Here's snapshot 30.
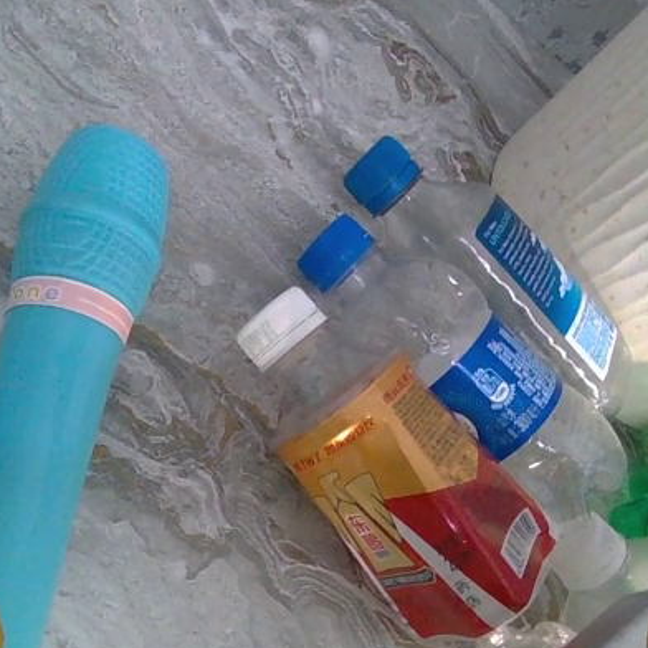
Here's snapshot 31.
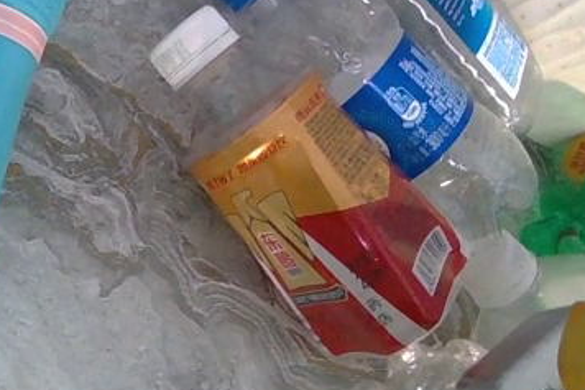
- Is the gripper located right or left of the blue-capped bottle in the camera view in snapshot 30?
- left
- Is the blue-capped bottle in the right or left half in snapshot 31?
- right
